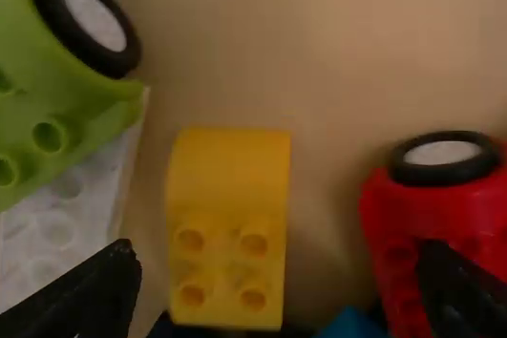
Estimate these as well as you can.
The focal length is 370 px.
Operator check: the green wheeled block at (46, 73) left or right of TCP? Left, I think.
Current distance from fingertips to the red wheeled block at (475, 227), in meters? The fingertips are 0.049 m from the red wheeled block at (475, 227).
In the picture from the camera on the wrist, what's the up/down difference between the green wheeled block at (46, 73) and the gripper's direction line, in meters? 0.050 m up in the wrist view.
